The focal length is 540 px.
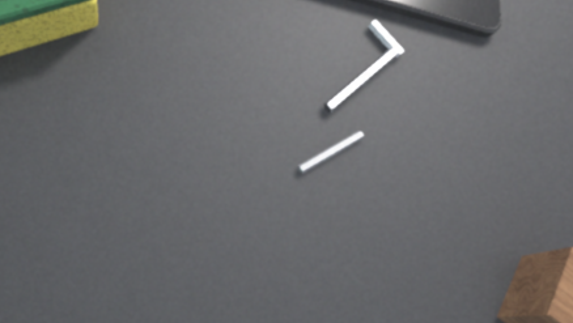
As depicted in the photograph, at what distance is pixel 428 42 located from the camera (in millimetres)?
277

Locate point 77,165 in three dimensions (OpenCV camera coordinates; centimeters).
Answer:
(-8.1, 0.1, 21.2)

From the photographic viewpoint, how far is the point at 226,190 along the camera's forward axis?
226 mm

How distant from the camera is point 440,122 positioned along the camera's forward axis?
0.870ft

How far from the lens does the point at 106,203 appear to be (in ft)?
0.692

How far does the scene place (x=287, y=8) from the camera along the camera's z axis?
0.259 m

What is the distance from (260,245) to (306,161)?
1.63 inches

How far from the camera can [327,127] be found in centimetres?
24.7

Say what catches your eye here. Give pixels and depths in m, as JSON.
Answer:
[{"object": "hex key", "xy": [369, 71], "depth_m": 0.256}, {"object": "block", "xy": [567, 306], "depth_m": 0.217}]

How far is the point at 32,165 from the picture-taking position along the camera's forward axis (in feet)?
0.679

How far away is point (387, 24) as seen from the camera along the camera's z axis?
273 millimetres

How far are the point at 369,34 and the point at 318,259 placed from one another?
115mm

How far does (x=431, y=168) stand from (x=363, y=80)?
0.172ft

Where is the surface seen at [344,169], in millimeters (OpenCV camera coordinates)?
(26, 3, 243)
